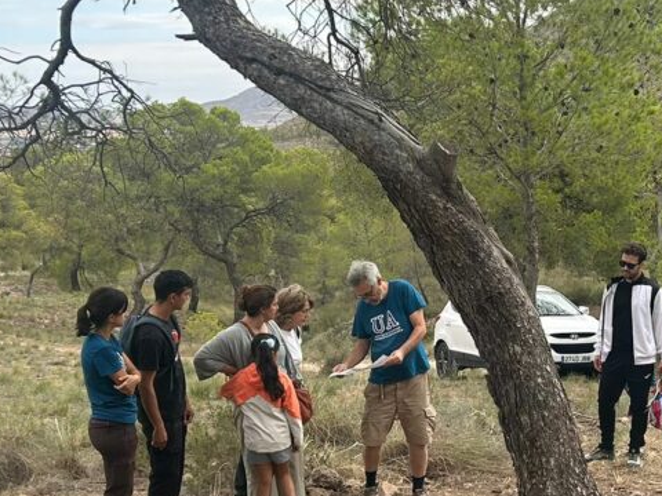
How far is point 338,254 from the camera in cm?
3104

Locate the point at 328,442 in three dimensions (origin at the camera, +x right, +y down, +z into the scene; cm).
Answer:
(-1, 155, 816)

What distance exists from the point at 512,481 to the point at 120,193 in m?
3.43

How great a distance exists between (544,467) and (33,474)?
4.63m

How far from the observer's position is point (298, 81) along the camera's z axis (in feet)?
16.4

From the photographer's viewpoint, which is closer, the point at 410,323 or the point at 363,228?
the point at 410,323

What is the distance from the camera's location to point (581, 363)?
13.4 m

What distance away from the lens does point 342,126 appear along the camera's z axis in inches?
192

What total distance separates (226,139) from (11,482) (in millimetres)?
27337

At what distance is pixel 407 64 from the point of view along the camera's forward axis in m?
6.46

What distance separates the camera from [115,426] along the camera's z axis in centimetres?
545

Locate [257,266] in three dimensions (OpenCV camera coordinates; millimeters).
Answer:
(-2361, 634, 34200)

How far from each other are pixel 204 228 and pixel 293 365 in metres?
27.3

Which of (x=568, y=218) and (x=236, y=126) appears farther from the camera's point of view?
(x=236, y=126)

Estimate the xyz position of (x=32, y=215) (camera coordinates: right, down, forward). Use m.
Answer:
(-11.65, -1.22, 42.15)

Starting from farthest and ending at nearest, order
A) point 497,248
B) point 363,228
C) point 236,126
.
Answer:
point 236,126 → point 363,228 → point 497,248

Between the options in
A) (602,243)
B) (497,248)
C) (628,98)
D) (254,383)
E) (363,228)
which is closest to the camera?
(497,248)

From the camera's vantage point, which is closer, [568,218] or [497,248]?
[497,248]

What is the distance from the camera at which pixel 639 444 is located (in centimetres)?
735

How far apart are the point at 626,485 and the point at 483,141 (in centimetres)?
642

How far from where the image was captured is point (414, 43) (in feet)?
21.2

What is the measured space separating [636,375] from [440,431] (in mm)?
1570

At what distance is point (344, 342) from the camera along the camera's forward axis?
74.2ft
